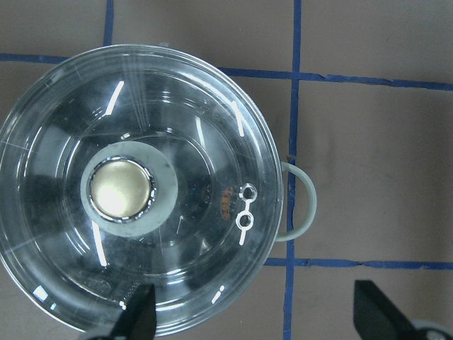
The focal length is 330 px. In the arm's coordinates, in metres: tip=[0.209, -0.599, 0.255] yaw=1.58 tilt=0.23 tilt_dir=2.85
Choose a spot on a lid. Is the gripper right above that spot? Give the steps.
Lid: at (140, 176)
Spot straight below the gripper: (232, 252)
Gap right in the picture: about -0.064 m
Gap up in the picture: about 0.061 m
Picture right, in the arm's axes = (cos(yaw), sin(yaw)) = (cos(1.58), sin(1.58)) = (-0.009, 1.000)
Picture up, in the arm's axes = (-sin(yaw), cos(yaw)) = (-1.000, -0.009)
Move = gap right * picture right + gap up * picture up = -0.064 * (-0.009, 1.000) + 0.061 * (-1.000, -0.009) = (-0.060, -0.065) m
Target = tip + move = (0.209, -0.599) + (-0.060, -0.065) = (0.149, -0.664) m
Length of the move = sqrt((-0.060)^2 + (-0.065)^2) = 0.088 m
Lined up (within 0.02 m)? 0.088 >= 0.02, so no
